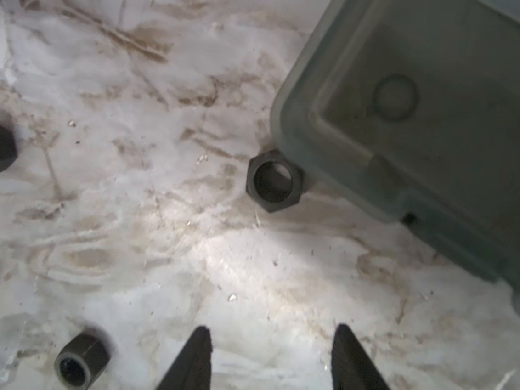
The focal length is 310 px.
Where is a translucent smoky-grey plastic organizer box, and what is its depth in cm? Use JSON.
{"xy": [500, 91], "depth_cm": 10.2}
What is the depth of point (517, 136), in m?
0.103
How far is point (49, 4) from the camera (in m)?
0.134
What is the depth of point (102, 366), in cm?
15.4
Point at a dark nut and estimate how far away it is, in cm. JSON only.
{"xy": [84, 357], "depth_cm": 14.8}
